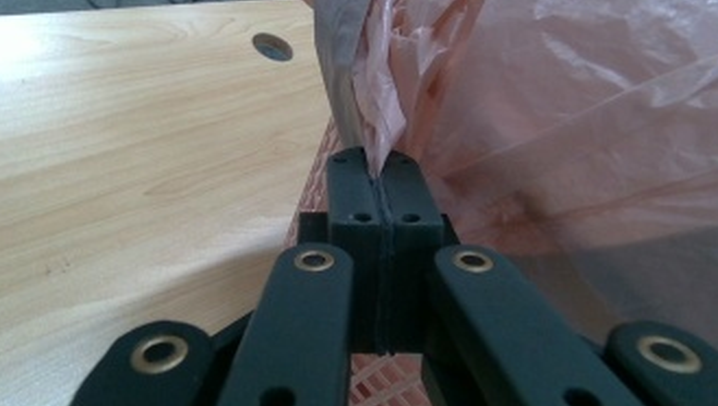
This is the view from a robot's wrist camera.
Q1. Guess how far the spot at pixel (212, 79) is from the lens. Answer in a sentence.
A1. The estimated depth of the spot at pixel (212, 79) from the camera is 44.9cm.

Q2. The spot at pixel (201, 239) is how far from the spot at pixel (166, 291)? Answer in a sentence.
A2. A straight line from the spot at pixel (166, 291) to the spot at pixel (201, 239) would be 4.9cm long.

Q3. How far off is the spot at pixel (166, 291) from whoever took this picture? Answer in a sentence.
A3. The image puts the spot at pixel (166, 291) at a depth of 30.5cm.

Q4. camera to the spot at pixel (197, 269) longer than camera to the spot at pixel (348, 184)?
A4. Yes.

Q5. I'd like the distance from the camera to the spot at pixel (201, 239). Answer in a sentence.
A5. Seen from the camera, the spot at pixel (201, 239) lies at a depth of 34.1cm.

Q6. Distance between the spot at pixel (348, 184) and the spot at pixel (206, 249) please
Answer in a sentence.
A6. The estimated distance from the spot at pixel (206, 249) to the spot at pixel (348, 184) is 26.2cm.

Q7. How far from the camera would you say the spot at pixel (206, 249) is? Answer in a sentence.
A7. The distance between the lens and the spot at pixel (206, 249) is 33.6cm.

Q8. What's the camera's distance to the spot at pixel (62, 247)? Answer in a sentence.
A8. The depth of the spot at pixel (62, 247) is 29.0cm.

